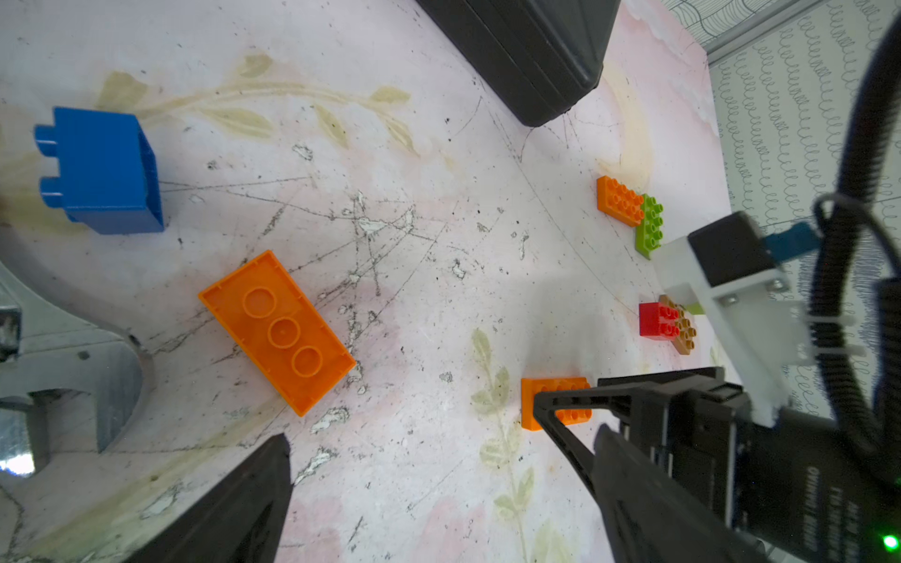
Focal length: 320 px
Centering the tool tip on the red brick at (655, 320) calls for a sideways translation of 213 millimeters to the right.
Measured along the approach axis, the fingertips are short of the red brick at (655, 320) by 201 millimeters.
